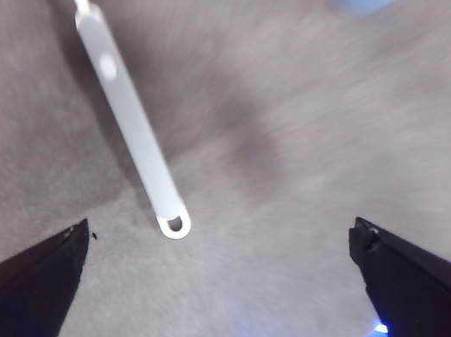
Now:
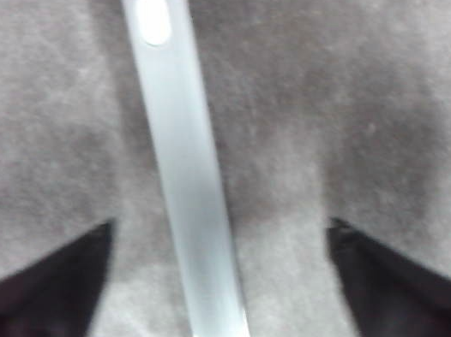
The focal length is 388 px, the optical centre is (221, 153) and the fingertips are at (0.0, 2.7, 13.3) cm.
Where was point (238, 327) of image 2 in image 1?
[180, 207]
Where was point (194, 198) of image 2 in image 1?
[139, 132]
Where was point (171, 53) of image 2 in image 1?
[119, 81]
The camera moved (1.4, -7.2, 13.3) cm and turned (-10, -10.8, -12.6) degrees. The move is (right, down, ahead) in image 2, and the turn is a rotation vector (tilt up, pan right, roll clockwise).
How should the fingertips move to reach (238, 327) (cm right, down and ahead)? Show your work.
Same point in image 1: (180, 207)
Lens distortion: small
Without the rotation = (180, 207) rotated by (10, 10.8, 12.6) degrees = (250, 137)
Disparity in y = 137 − 327 = -190 px
Pixels from centre = 137 − 153 = -16 px
Depth = (focal length × move down − pixels from centre × move ahead) / disparity = (388 × (-7.2) − (-16) × 13.3) / (-190) = (-2793.6 − (-212.8)) / (-190) = -2580.8 / (-190) = 13.6 cm
Right of the camera = (x − centre x) × depth / focal length = (238 − 221) × 13.6 / 388 = 0.6 cm
Down from the camera = (y − centre y) × depth / focal length = (327 − 153) × 13.6 / 388 = 6.1 cm
Offset = (right, down, depth) − fingertips = (0.6, 6.1, 13.6) − (0.0, 2.7, 13.3) = (0.6, 3.4, 0.3) cm
Is that point where the fingertips would close? no
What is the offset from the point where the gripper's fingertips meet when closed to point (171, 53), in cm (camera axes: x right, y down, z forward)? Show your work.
Same point in image 1: (119, 81)
Lens distortion: small
Without the rotation = (119, 81) rotated by (10, 10.8, 12.6) degrees = (217, -2)
Disparity in y = -2 − 53 = -55 px
Pixels from centre = -2 − 153 = -155 px
Depth = (focal length × move down − pixels from centre × move ahead) / disparity = (388 × (-7.2) − (-155) × 13.3) / (-55) = (-2793.6 − (-2061.5)) / (-55) = -732.1 / (-55) = 13.3 cm
Right of the camera = (x − centre x) × depth / focal length = (171 − 221) × 13.3 / 388 = -1.7 cm
Down from the camera = (y − centre y) × depth / focal length = (53 − 153) × 13.3 / 388 = -3.4 cm
Offset = (right, down, depth) − fingertips = (-1.7, -3.4, 13.3) − (0.0, 2.7, 13.3) = (-1.7, -6.1, 0.0) cm
Is that point where the fingertips would close? no
